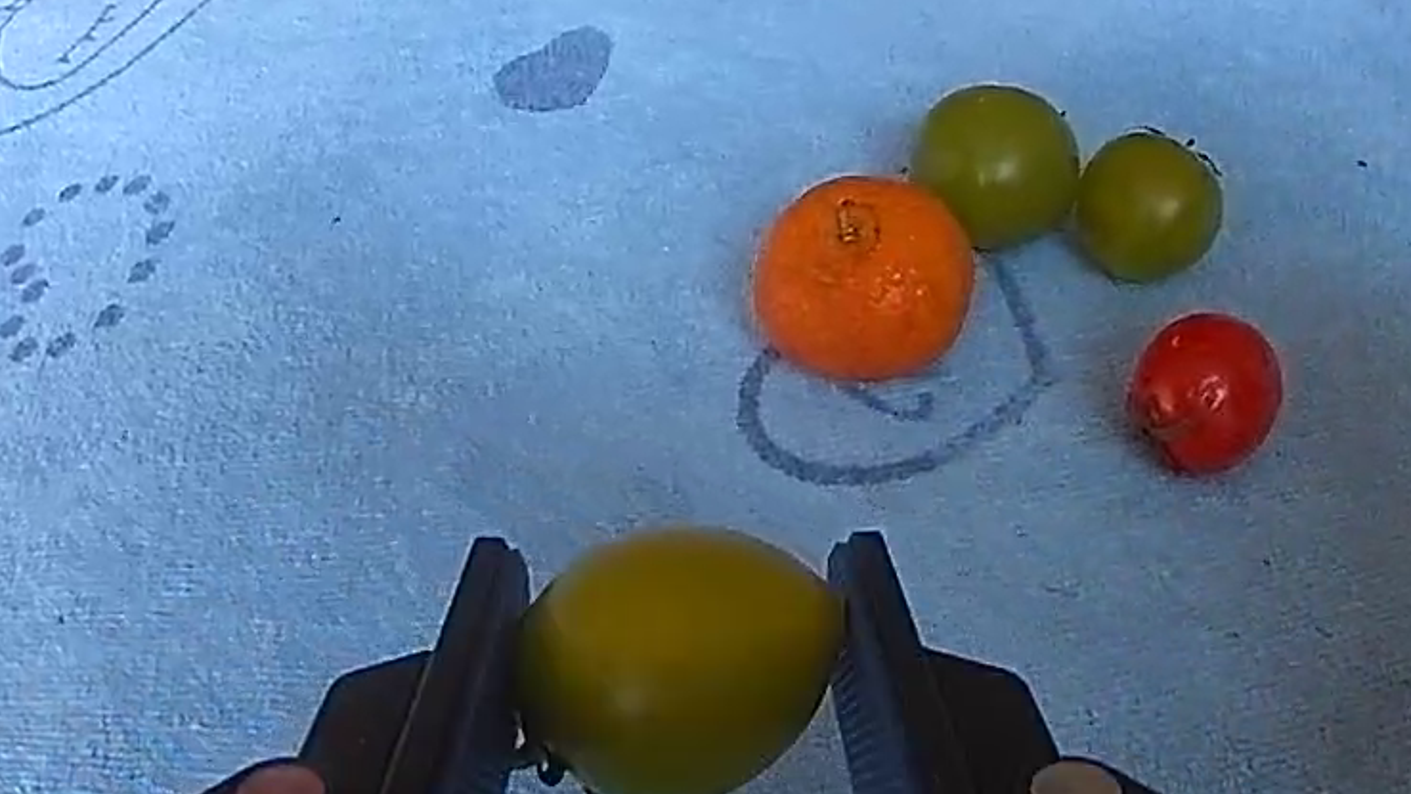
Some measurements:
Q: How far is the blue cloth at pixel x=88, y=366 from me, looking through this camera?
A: 0.233 m.
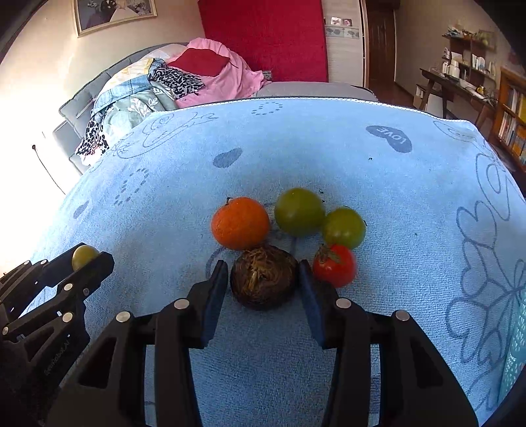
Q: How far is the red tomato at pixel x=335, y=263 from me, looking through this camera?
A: 0.104 m.
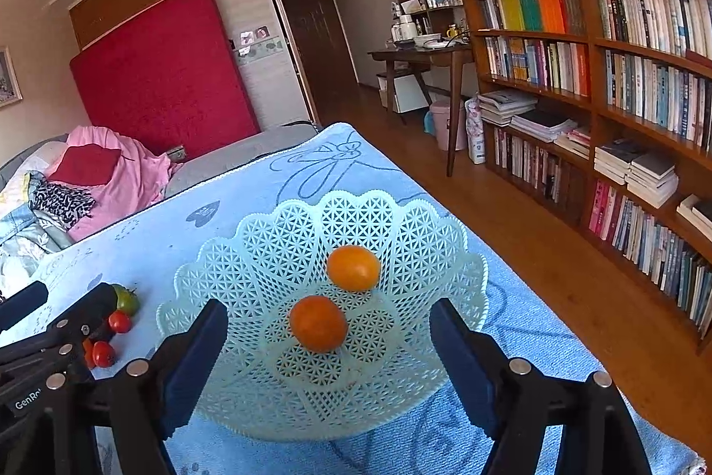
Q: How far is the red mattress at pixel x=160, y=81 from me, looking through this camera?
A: 2.653 m.
